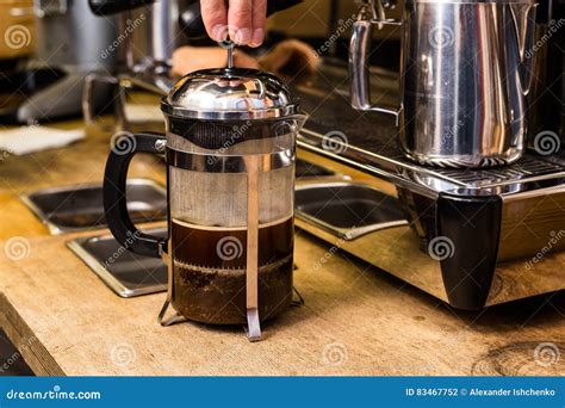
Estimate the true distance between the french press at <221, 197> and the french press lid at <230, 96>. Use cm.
It comes to 8.2 cm.

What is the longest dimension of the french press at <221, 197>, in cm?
That's around 21.6 cm.

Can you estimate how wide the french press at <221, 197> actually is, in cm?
My estimate is 14.7 cm.

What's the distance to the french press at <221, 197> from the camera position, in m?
It's roughly 1.080 m from the lens.

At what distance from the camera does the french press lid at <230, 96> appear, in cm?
Roughly 105.2 cm.

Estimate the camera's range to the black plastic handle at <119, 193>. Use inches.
About 44.7 in.

